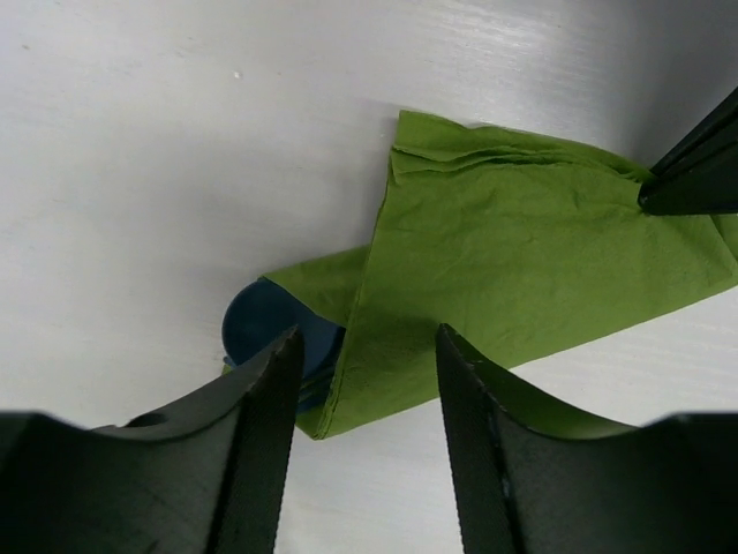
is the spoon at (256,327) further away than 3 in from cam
Yes

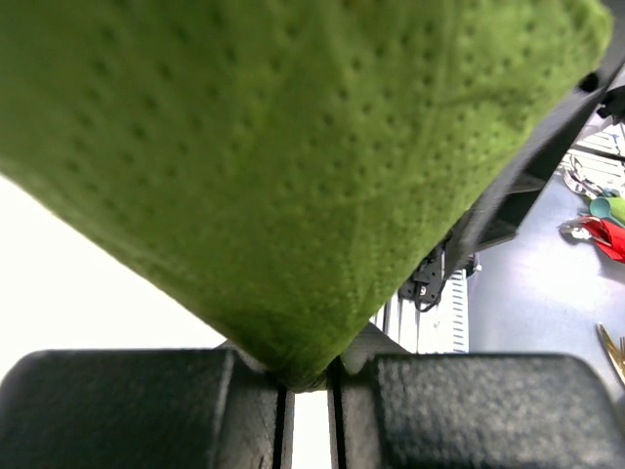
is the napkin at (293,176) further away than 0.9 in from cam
Yes

